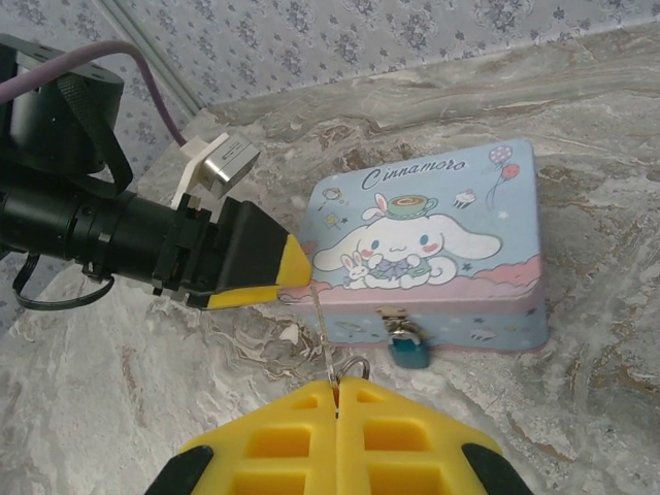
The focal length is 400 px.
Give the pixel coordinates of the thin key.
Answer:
(325,345)

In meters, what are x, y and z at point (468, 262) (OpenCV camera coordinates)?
(0.072, 0.008, 0.213)

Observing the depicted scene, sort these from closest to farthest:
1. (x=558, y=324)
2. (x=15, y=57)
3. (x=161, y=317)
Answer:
(x=15, y=57) < (x=558, y=324) < (x=161, y=317)

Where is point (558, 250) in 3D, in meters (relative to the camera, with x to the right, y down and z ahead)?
(0.168, 0.002, 0.296)

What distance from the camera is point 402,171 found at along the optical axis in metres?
0.273

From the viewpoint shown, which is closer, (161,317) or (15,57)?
(15,57)

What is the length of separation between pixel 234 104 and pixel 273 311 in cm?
53.1

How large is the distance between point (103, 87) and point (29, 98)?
0.034m

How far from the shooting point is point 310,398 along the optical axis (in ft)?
0.270

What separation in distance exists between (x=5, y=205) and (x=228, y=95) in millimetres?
656

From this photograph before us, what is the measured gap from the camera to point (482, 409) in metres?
0.254

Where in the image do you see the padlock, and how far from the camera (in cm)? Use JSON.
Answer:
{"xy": [409, 352], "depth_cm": 26.9}

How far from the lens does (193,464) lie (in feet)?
0.196

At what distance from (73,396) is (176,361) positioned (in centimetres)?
14.8

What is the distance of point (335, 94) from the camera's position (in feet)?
2.001

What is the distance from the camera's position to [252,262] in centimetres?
23.3

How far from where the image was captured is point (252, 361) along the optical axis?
1.193ft

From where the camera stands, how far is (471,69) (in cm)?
48.6

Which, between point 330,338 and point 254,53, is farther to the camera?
point 254,53
